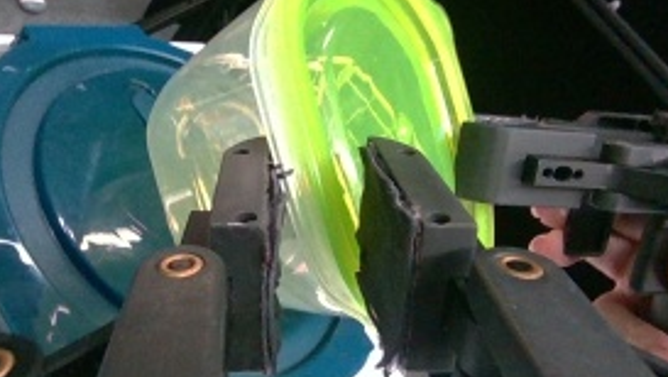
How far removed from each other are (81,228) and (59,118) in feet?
0.129

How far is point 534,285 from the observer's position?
71 millimetres

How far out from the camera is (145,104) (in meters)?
0.182

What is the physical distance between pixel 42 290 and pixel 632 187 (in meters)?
0.166

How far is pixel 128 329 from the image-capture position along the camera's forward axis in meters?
0.058

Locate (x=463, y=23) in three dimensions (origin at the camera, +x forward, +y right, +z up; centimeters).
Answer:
(119.4, 28.0, 36.4)

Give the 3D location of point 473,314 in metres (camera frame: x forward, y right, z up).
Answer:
(0.075, 0.018, -0.017)

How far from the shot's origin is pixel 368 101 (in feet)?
0.561

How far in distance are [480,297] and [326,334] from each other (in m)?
0.115

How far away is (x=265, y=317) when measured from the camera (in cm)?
8.0

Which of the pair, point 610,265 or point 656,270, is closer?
point 656,270

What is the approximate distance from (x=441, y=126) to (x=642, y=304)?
0.126 metres

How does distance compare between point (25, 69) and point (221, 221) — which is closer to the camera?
point (221, 221)

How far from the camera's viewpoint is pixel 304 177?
10.1cm

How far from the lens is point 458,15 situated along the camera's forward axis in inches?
47.05

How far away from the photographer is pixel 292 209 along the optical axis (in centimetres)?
10.2

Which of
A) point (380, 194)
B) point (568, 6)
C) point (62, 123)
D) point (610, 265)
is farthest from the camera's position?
point (568, 6)

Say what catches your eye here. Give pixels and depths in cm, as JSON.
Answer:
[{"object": "blue lid", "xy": [30, 192], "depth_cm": 13.3}]
